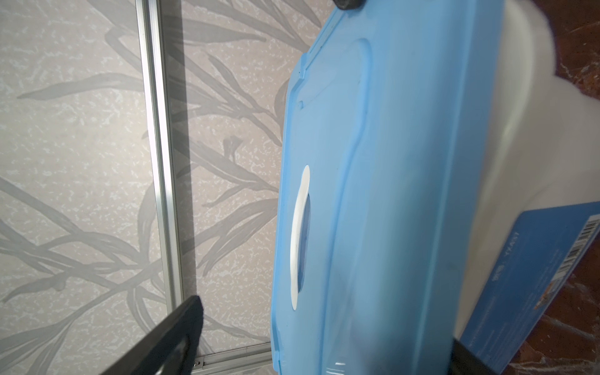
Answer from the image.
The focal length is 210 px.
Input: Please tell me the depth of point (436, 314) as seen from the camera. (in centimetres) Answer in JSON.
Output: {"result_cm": 6.1}
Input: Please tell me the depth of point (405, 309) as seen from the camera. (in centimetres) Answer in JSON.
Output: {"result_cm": 6.3}
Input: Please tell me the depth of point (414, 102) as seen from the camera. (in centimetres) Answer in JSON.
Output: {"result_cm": 6.1}
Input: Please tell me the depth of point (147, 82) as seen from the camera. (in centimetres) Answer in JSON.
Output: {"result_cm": 34.2}
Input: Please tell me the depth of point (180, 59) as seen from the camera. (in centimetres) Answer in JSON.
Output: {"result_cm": 38.0}
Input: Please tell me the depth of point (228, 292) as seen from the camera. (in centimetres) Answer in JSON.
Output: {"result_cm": 50.9}
